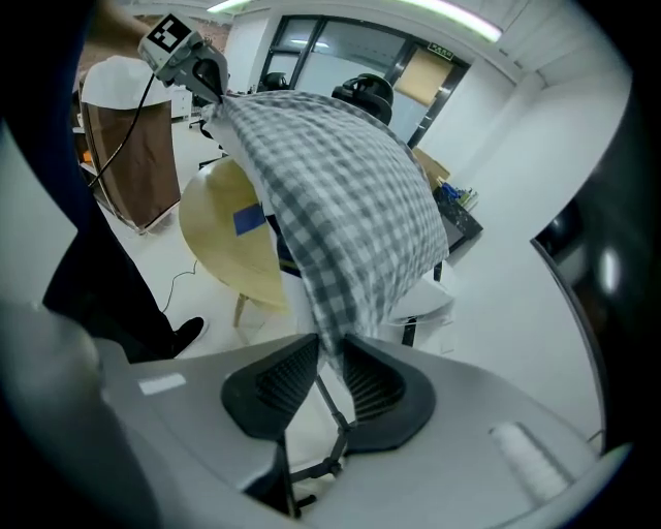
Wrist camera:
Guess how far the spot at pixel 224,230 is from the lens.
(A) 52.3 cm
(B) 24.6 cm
B
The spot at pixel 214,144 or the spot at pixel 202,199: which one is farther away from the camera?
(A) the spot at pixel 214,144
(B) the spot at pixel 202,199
A
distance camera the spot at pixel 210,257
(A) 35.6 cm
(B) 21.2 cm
B
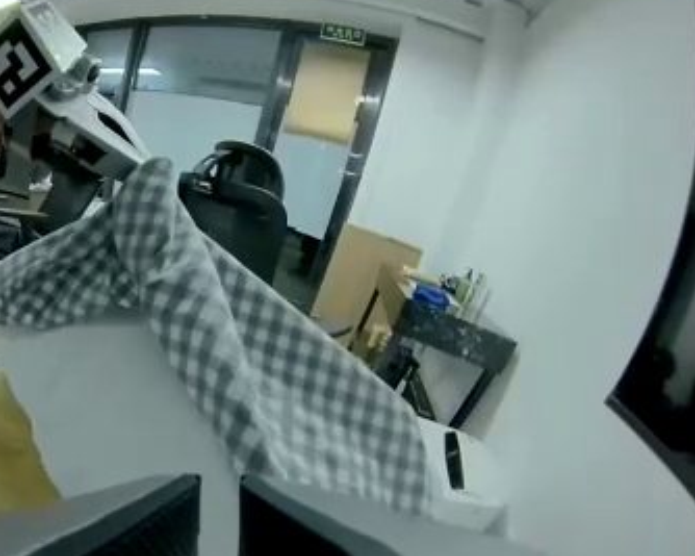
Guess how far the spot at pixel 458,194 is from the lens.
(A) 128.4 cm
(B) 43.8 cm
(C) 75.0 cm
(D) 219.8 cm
D
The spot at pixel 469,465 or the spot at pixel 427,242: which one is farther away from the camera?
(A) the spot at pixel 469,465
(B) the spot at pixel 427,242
B
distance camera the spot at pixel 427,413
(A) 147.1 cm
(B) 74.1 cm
A
